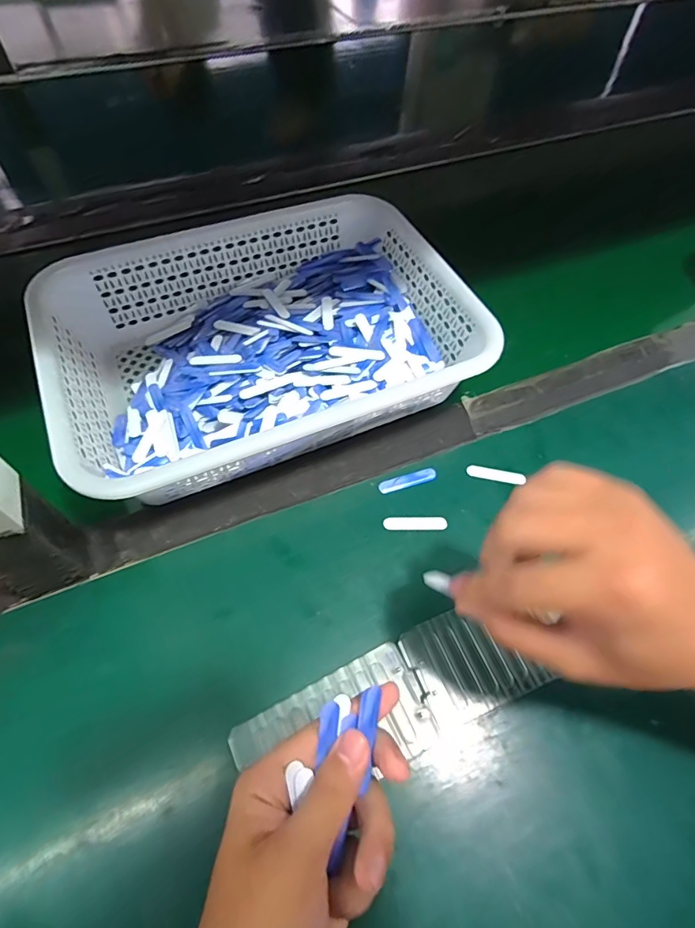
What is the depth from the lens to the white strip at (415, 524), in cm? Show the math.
Edges: (382, 524), (447, 524)
True size across the line of sight ≈ 5.4 cm
Size in the image = 447 − 382 = 65 px
Focal length ≈ 470 px
Distance = focal length × true size ÷ size in the image = 470 × 5.4 ÷ 65 = 39.0 cm
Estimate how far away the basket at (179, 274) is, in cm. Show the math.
Edges: (46, 435), (498, 320)
True size across the line of sight ≈ 43.6 cm
Size in the image = √((498 − 46)² + (435 − 320)²) = 466 px
Distance = focal length × true size ÷ size in the image = 470 × 43.6 ÷ 466 = 44.0 cm
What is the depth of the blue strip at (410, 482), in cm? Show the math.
Edges: (378, 489), (436, 473)
True size across the line of sight ≈ 5.2 cm
Size in the image = √((436 − 378)² + (489 − 473)²) = 60 px
Distance = focal length × true size ÷ size in the image = 470 × 5.2 ÷ 60 = 40.7 cm
